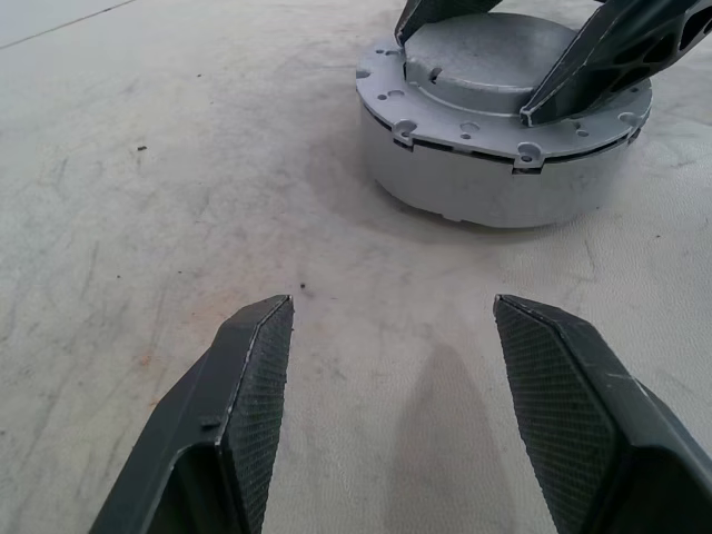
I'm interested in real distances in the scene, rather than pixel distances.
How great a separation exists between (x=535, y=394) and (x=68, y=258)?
0.12 meters

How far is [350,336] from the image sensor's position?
3.99 inches

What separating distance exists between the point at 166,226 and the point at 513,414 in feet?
0.35

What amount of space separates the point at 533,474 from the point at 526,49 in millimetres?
111

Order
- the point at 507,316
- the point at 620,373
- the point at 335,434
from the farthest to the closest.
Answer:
1. the point at 507,316
2. the point at 335,434
3. the point at 620,373

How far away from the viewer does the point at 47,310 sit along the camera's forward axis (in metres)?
0.11

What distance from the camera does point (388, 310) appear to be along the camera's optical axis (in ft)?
0.35

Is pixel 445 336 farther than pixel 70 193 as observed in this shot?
No

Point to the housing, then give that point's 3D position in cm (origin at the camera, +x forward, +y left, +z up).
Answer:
(490, 185), at (11.1, -3.3, 2.1)

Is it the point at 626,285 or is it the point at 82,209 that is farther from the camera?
the point at 82,209

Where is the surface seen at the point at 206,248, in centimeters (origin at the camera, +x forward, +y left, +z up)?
(12.4, 4.2, 0.6)

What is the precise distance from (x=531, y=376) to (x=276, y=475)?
0.05 m

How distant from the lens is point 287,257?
4.77 inches

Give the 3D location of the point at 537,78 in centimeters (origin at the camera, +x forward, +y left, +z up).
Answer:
(11.0, -4.6, 4.9)

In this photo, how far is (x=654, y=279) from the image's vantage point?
0.11m

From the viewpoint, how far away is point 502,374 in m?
0.09

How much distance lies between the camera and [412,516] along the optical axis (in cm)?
7.5

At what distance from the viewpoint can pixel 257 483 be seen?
7.3cm
